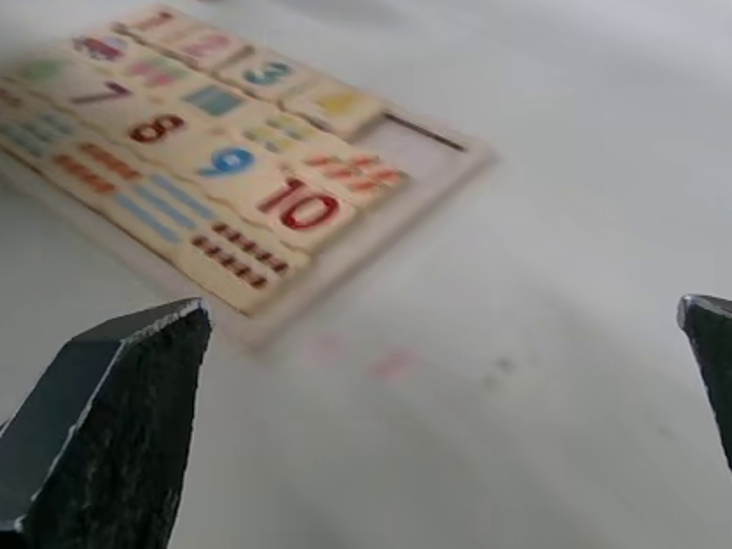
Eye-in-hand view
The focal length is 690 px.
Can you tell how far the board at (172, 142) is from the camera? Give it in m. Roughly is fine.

about 0.25 m

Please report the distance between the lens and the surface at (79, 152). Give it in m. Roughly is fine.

about 0.25 m

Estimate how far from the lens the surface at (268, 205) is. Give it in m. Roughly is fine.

about 0.23 m

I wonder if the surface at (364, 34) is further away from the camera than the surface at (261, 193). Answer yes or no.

yes

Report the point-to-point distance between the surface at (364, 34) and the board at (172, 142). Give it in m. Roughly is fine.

about 0.12 m

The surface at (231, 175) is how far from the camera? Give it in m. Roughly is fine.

about 0.24 m

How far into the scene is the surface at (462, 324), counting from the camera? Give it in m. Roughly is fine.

about 0.19 m

